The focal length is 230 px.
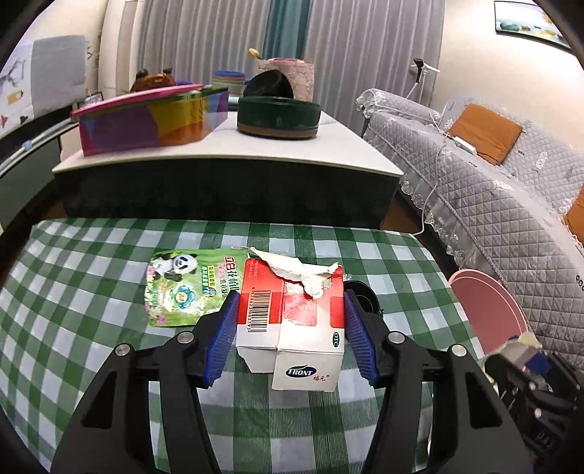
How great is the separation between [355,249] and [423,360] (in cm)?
23.4

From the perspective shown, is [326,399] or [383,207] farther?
[383,207]

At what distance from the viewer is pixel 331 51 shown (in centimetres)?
146.3

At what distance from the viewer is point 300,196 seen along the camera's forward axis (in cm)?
29.5

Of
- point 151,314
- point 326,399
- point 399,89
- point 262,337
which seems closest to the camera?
point 262,337

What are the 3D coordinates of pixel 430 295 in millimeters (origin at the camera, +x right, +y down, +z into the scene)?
(177, 75, 243)

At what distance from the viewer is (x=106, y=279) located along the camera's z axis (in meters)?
0.196

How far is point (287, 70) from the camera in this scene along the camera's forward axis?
611mm

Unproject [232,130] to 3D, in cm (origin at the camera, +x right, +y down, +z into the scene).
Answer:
(-10.2, -18.4, 34.5)

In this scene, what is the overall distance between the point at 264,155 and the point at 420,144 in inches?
38.10

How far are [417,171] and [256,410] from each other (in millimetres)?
1103

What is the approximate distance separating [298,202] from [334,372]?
235 millimetres

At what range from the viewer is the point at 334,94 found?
173.7 centimetres

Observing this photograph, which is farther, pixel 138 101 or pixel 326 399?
pixel 138 101

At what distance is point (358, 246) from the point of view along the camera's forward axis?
0.981ft

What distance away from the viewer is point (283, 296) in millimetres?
113

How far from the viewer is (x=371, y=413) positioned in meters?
0.136
